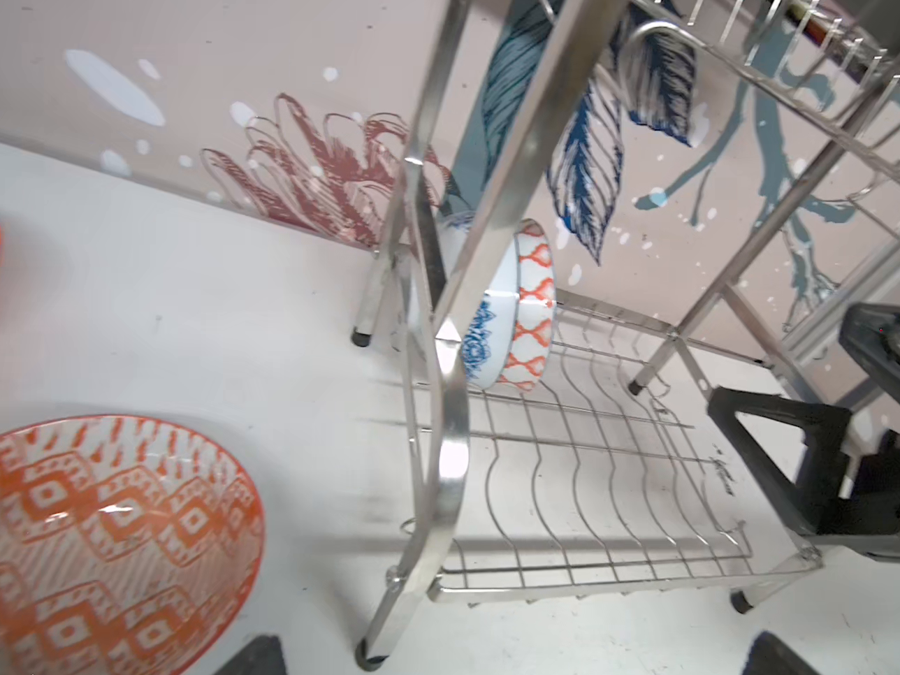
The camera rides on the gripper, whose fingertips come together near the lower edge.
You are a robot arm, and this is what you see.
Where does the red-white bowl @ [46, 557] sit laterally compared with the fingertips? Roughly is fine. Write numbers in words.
Left: one hundred ninety-nine millimetres
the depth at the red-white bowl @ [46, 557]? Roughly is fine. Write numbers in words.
Two hundred four millimetres
